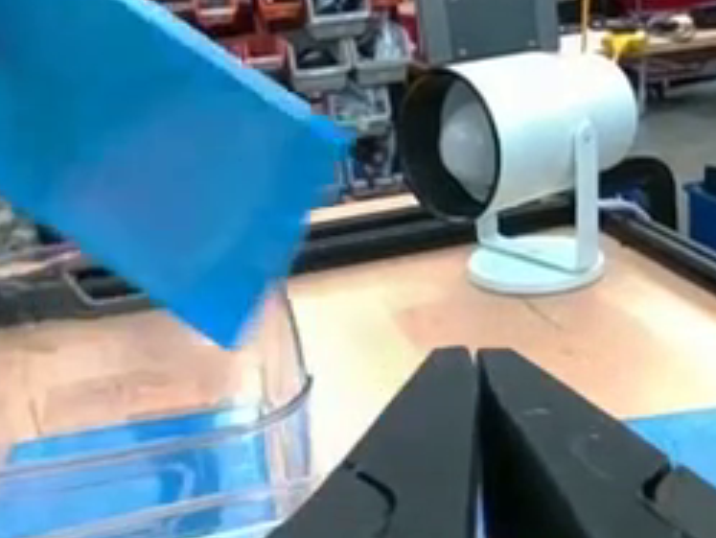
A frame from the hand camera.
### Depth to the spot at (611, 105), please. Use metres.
0.641 metres

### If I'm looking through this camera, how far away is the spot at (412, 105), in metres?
0.655 metres

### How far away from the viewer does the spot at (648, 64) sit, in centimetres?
239.0 centimetres

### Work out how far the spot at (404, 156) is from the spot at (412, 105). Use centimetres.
3.8 centimetres

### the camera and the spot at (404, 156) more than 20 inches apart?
yes

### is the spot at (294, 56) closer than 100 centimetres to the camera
no

